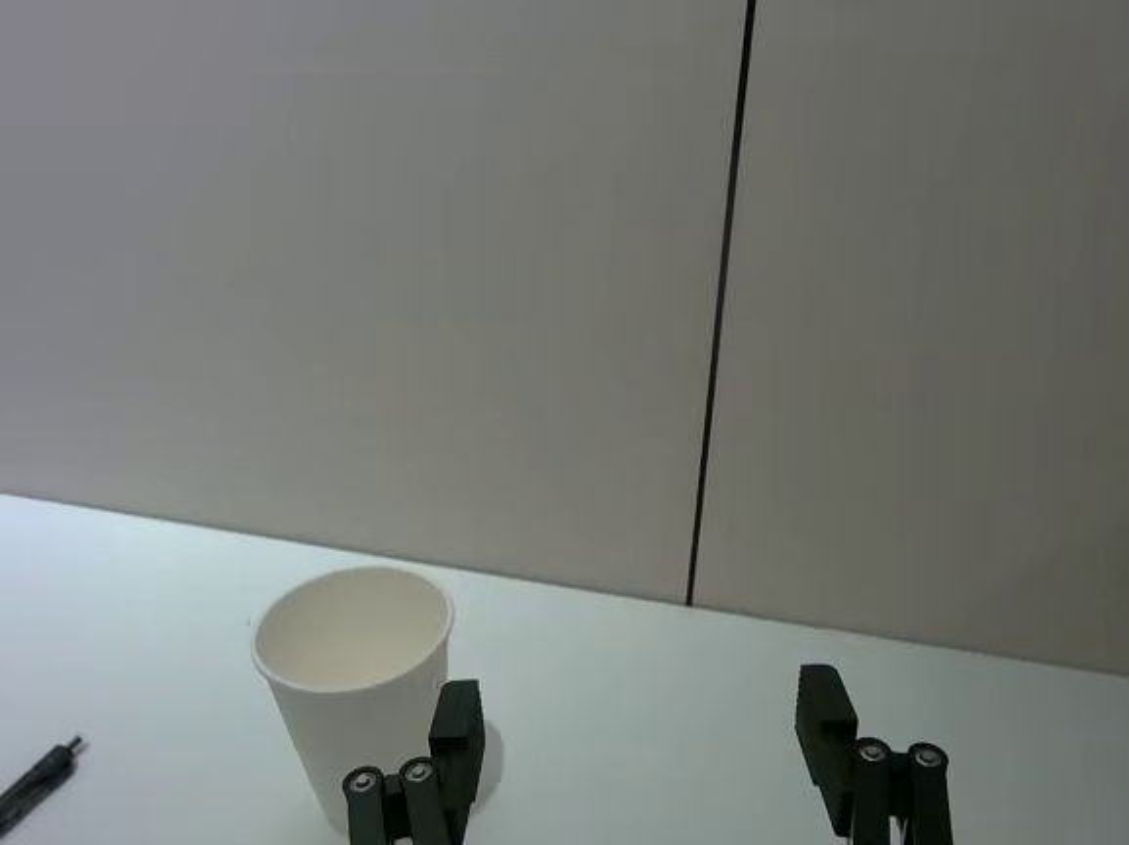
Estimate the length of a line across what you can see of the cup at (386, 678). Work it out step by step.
Real size ≈ 8.2 cm
Endpoints: (286, 725), (445, 651)
Size in the image = sqrt((445 - 286)^2 + (725 - 651)^2) = 175 px
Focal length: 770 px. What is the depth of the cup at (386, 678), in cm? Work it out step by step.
Distance from the camera = focal length * real size / size in the image = 770 * 8.2 / 175 = 36.1 cm
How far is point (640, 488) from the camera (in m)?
0.515
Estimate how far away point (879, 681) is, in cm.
51.1
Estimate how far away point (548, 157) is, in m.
0.422
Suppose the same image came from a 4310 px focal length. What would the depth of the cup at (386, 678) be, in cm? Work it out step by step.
Distance from the camera = focal length * real size / size in the image = 4310 * 8.2 / 175 = 202.0 cm
